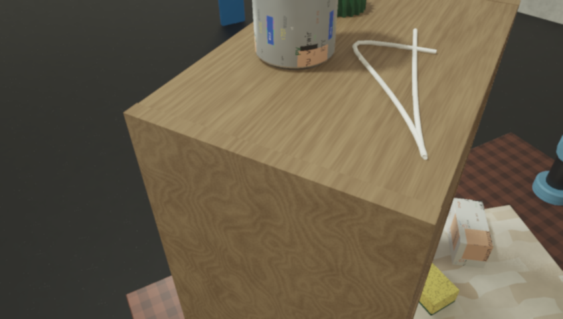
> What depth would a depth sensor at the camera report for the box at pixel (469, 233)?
0.920m.
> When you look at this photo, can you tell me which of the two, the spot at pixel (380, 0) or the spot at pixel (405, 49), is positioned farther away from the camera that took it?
The spot at pixel (380, 0).
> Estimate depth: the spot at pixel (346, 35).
0.398m.
